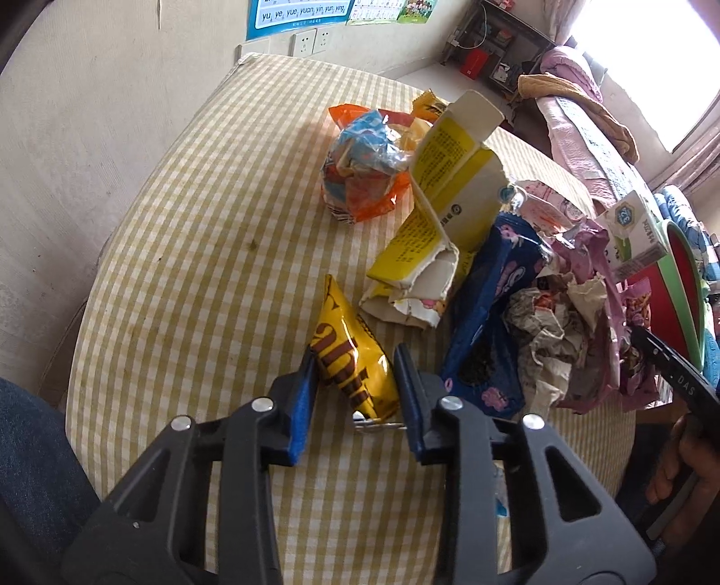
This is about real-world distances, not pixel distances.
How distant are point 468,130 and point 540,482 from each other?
14.2 cm

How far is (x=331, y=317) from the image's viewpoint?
11.0 cm

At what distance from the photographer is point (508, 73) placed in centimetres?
148.4

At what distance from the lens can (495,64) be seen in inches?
59.01

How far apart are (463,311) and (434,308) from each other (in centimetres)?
1.9

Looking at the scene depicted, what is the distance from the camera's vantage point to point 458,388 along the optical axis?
0.414ft

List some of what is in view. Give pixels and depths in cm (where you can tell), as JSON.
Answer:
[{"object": "orange-blue wrapper", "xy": [369, 171], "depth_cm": 11.9}, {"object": "torn yellow carton", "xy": [450, 216], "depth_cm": 13.7}, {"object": "dark blue bag", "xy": [495, 311]}, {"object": "checked tablecloth", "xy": [203, 252], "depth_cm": 13.4}, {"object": "yellow snack packet", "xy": [351, 356], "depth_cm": 10.2}]

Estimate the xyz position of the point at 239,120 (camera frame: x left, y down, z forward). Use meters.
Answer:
(0.096, -0.130, 0.181)

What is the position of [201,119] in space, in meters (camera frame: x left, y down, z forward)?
(0.128, -0.133, 0.172)

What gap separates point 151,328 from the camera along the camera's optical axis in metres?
0.111

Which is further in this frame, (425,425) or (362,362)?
(362,362)

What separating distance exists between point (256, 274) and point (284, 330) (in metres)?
0.033

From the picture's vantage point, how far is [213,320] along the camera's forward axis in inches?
4.83

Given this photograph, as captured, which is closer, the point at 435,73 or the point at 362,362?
the point at 362,362

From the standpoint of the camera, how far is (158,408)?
9.7 cm

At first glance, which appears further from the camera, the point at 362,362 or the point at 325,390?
the point at 325,390

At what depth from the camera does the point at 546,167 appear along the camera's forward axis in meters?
0.303

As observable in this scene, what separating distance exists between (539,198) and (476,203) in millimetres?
122
